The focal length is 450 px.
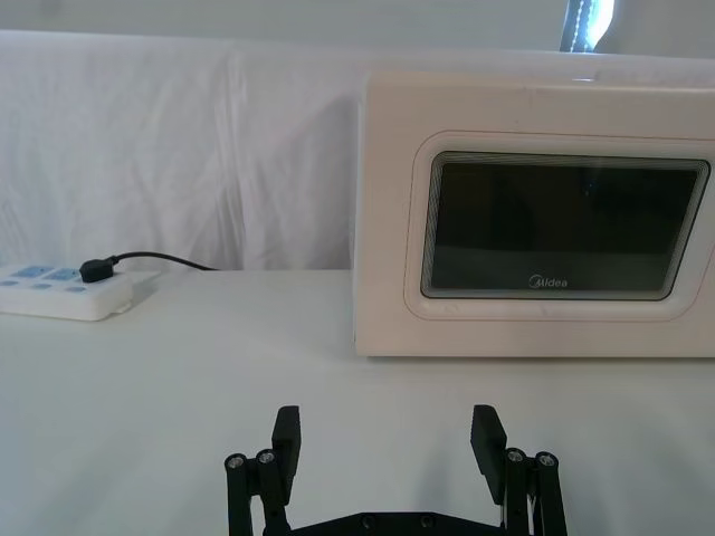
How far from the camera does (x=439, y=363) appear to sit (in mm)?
413

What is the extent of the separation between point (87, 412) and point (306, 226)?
39.7 cm

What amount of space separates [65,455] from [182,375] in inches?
4.12

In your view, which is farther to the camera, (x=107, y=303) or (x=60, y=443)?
(x=107, y=303)

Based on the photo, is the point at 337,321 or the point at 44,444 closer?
the point at 44,444

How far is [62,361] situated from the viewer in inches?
15.86

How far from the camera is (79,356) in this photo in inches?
16.20

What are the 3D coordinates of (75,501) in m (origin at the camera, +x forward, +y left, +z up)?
(0.267, 0.174, -0.142)

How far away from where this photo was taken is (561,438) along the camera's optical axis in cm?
32.8

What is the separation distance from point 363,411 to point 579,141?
266 millimetres

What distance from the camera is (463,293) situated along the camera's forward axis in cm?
38.2

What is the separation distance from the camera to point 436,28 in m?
0.822

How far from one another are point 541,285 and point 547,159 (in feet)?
0.360

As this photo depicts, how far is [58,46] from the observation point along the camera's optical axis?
566 millimetres

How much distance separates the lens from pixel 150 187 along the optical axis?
0.631 metres

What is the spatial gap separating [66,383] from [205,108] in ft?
1.280

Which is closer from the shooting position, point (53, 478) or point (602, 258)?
point (53, 478)

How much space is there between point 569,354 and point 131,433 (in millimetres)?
372

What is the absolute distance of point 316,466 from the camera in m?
0.297

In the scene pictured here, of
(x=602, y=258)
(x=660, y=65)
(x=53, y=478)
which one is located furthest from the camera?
(x=660, y=65)

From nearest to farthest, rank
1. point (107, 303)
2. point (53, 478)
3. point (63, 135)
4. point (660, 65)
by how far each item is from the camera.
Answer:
1. point (53, 478)
2. point (107, 303)
3. point (63, 135)
4. point (660, 65)

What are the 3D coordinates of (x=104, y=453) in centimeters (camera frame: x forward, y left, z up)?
(30.3, 17.7, -12.8)

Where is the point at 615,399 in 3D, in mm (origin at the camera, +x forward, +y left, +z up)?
(373, -215, -111)
